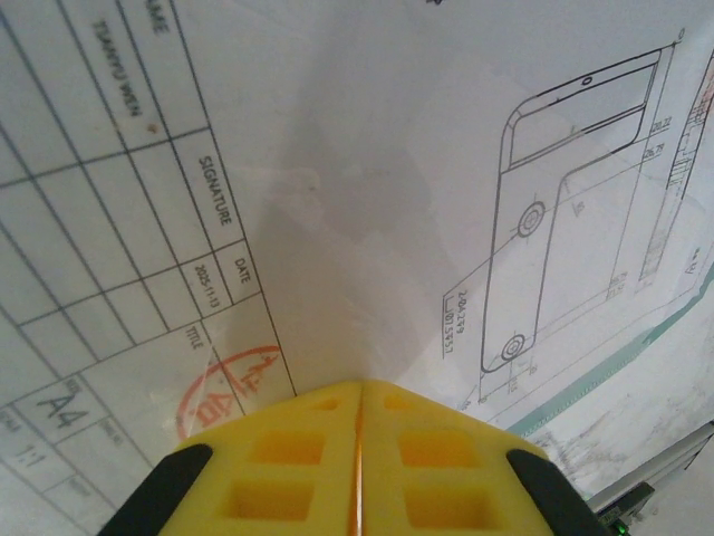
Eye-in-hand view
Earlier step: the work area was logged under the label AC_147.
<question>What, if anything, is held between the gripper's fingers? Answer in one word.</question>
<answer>Nothing</answer>
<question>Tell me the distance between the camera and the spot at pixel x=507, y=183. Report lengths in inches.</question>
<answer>3.6 inches.</answer>
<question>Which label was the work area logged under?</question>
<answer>It was AC_147.</answer>
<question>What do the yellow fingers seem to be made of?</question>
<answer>They seem to be made of plastic or a rubbery material.</answer>
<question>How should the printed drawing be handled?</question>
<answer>Gently, without creasing or tearing it.</answer>
